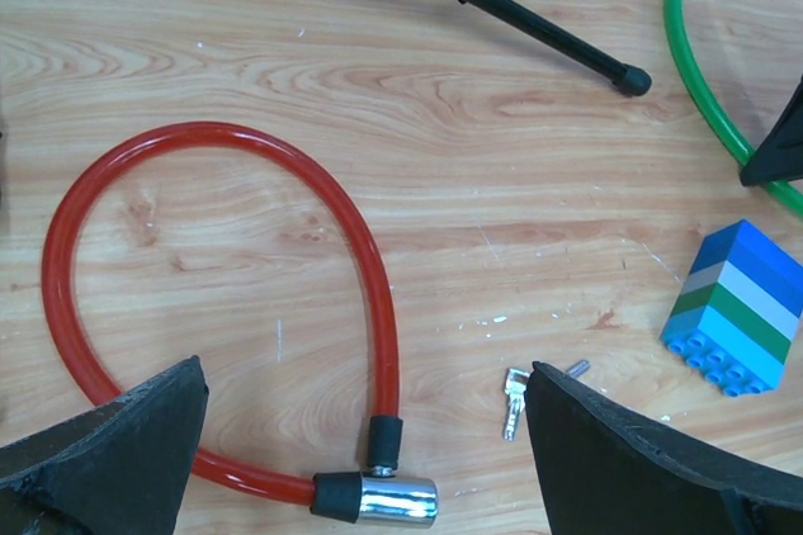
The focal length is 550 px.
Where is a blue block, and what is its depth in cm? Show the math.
Pixel: (703, 336)
Edge pixels: (705, 376), (740, 331)
Size in pixels = √((740 - 705)² + (376 - 331)²) = 57 px
Physical size ≈ 3.5 cm
Distance from the camera = focal length × physical size / size in pixels = 550 × 3.5 / 57 = 33.8 cm
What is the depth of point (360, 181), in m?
0.329
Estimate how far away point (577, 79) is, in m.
0.400
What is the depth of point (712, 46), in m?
0.452
